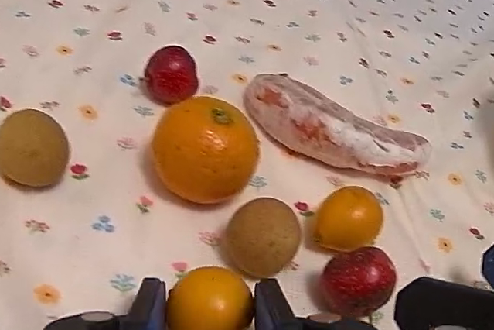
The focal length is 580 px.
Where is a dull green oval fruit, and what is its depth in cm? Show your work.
Pixel: (32, 146)
Endpoints: (24, 185), (39, 111)
Apparent size = √((39 - 24)² + (185 - 111)²) = 76 px
Physical size ≈ 2.6 cm
Depth = focal length × physical size / apparent size = 580 × 2.6 / 76 = 19.8 cm
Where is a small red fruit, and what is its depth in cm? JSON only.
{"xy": [358, 283], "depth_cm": 17.9}
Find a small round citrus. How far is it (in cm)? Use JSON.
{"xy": [208, 304], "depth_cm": 14.1}
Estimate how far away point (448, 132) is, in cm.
29.7
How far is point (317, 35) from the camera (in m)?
0.324
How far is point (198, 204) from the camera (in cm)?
21.1
